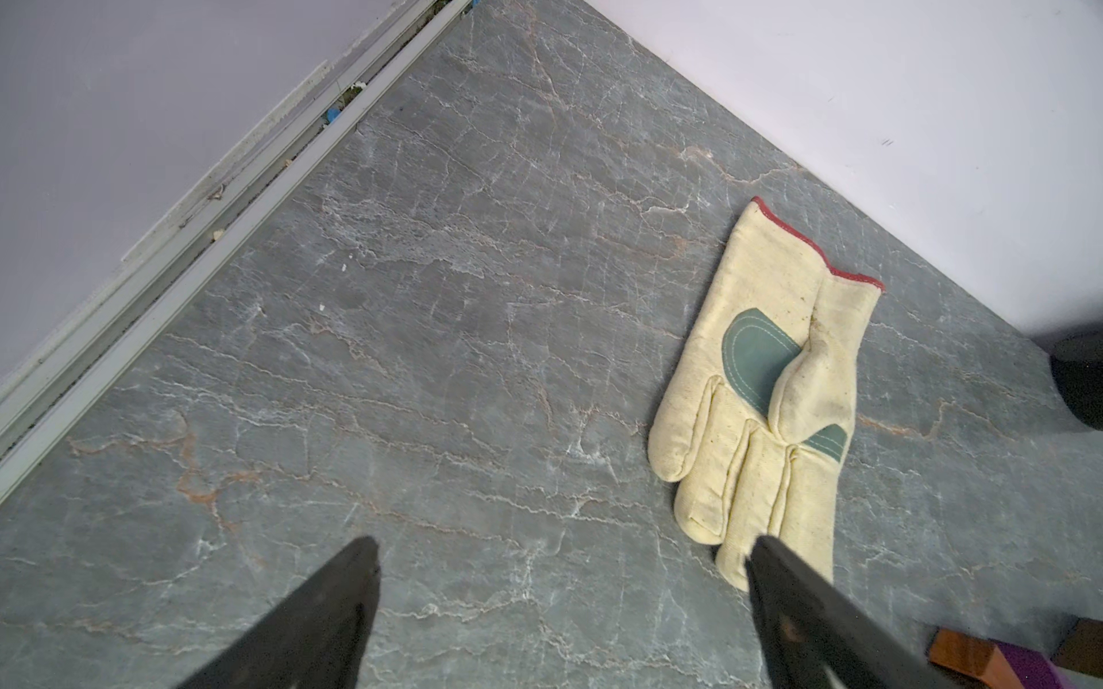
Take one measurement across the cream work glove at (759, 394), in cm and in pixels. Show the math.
Real span ≈ 24.7 cm
Edges: (727, 578), (790, 227)
Span in the image = √((790 − 727)² + (578 − 227)²) = 357 px
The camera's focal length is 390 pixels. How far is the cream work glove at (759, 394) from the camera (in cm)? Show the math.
Depth = focal length × real span / span in the image = 390 × 24.7 / 357 = 27.0 cm
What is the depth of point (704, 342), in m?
0.261
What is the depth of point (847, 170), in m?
0.371
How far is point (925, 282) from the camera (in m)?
0.372
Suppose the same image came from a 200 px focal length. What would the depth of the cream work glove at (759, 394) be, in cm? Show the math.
Depth = focal length × real span / span in the image = 200 × 24.7 / 357 = 13.8 cm
